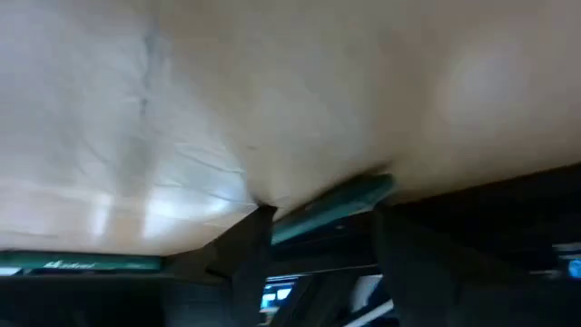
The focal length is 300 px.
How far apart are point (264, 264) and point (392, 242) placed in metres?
0.039

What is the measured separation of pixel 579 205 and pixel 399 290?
0.204 ft

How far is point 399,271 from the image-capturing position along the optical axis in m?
0.082

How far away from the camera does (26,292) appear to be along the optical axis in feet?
0.114

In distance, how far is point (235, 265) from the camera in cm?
6.3

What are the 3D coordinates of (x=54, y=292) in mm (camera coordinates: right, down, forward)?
(-28, 15, 35)

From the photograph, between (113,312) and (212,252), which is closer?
(113,312)

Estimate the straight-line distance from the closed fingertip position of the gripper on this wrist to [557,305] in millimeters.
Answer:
75

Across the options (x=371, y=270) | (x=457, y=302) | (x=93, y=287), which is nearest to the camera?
(x=93, y=287)

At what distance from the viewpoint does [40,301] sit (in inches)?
1.38

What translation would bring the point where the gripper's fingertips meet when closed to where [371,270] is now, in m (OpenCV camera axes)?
(0.026, 0.029, 0.022)

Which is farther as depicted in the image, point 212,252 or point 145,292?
point 212,252

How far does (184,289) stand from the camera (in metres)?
0.040

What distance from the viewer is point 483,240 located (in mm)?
105

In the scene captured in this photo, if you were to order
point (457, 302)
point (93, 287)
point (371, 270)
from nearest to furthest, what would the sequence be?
point (93, 287), point (457, 302), point (371, 270)

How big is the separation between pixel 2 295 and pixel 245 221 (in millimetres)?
57

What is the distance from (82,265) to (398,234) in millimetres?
264

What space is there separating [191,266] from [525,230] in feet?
0.344

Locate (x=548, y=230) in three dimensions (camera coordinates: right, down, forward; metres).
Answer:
(0.083, 0.021, 0.094)

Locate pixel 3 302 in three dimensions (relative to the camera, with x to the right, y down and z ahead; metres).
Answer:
(-0.035, 0.017, 0.035)

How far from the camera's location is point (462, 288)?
0.057 meters

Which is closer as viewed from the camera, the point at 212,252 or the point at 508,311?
the point at 508,311

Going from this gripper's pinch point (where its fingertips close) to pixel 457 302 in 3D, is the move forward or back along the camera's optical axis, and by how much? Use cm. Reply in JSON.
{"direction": "back", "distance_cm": 5.1}

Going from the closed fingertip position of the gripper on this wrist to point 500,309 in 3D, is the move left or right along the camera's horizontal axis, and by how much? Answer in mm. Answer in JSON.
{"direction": "right", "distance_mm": 24}

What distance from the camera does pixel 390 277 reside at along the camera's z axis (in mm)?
88

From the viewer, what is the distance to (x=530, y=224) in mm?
96

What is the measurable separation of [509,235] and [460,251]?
47mm
